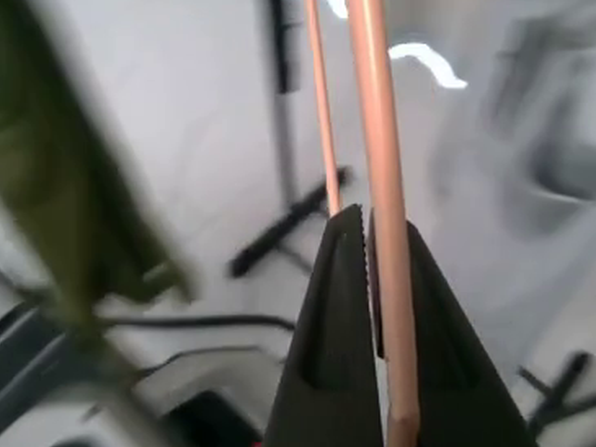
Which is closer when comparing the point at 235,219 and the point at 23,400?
the point at 23,400

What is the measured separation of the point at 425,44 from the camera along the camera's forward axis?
1.581 metres

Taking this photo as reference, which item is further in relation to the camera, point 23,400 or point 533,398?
point 533,398

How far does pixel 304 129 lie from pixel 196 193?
0.349m

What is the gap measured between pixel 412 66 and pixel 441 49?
3.87 inches

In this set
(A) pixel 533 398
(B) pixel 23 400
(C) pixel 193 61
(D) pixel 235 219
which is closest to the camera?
(B) pixel 23 400

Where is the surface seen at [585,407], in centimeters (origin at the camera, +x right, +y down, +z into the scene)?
(49.1, 31.3, 86.0)

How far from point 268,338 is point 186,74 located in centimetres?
84.1

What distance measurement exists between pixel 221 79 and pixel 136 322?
75.6cm

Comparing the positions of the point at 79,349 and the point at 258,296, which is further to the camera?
the point at 258,296

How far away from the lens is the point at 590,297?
3.981 ft

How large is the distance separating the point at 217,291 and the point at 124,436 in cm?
89.2

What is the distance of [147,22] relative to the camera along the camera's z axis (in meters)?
1.683

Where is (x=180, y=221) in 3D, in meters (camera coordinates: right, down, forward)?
(-0.295, -0.007, 1.358)

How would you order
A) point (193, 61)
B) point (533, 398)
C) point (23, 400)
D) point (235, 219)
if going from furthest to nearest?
point (193, 61) → point (235, 219) → point (533, 398) → point (23, 400)

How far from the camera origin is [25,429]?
0.384 metres

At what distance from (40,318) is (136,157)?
3.524ft

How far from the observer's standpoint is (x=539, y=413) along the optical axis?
1.053 metres

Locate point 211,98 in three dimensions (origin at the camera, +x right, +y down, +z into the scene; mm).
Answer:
(-245, -360, 1540)

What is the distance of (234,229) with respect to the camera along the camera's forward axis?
134.3cm

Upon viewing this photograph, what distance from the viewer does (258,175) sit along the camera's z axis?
1419mm

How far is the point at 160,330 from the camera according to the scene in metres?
1.226

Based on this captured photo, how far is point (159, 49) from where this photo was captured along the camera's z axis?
5.349 ft
